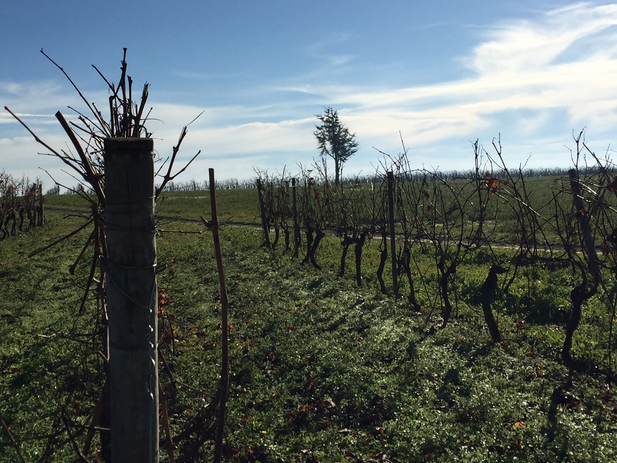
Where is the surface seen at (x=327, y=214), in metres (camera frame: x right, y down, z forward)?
(0.56, -0.49, 13.38)

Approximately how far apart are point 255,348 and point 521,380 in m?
3.33

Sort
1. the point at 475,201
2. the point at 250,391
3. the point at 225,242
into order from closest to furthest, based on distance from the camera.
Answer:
the point at 250,391
the point at 225,242
the point at 475,201

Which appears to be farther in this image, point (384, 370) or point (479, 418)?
point (384, 370)

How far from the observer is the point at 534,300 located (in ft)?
27.4

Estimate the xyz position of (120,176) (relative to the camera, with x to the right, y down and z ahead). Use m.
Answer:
(-0.70, -0.21, 1.71)

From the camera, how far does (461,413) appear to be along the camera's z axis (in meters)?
4.50

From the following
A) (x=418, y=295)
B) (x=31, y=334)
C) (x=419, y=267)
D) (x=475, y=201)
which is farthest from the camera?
(x=475, y=201)

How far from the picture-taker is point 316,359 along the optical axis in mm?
5820

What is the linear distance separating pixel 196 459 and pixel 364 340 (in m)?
3.06

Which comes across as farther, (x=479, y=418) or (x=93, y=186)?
(x=479, y=418)

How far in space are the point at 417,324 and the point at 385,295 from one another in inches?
75.8

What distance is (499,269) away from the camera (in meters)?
6.80

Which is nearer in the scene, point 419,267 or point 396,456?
point 396,456

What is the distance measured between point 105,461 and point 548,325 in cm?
657

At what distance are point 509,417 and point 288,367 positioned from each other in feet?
8.33

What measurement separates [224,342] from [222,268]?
1.19 feet

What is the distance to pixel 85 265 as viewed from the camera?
444 inches

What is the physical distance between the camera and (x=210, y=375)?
217 inches

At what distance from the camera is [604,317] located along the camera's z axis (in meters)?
7.12

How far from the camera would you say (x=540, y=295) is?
8.55 meters

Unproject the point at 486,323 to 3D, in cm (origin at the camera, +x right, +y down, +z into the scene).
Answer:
(286, 148, 734)

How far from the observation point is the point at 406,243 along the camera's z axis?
8859mm
